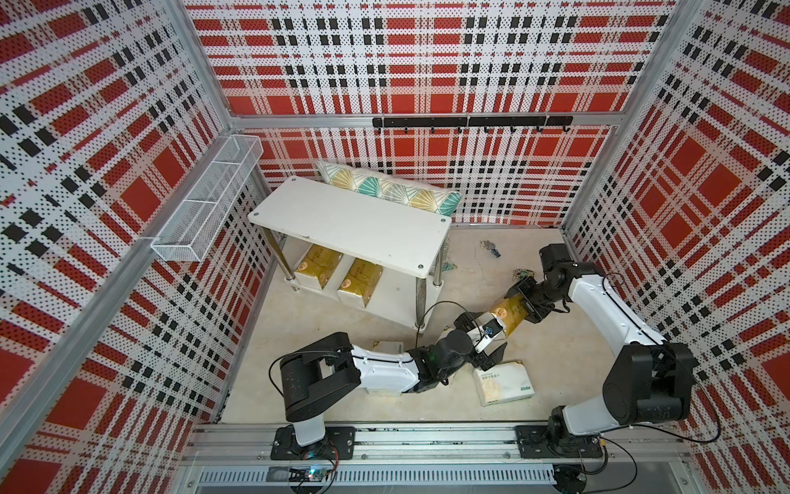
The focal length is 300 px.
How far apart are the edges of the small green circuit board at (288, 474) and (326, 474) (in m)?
0.112
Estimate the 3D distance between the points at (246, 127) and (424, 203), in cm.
62.4
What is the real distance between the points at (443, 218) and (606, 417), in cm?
51.9
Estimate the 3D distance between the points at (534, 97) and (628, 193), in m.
0.416
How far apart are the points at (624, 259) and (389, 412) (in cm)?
84.7
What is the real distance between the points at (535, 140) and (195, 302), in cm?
111.3
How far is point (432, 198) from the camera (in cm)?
79.2
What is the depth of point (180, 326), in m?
0.733
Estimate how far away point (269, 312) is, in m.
0.994
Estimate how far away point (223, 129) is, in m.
0.904
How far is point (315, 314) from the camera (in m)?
0.987
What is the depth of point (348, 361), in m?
0.492
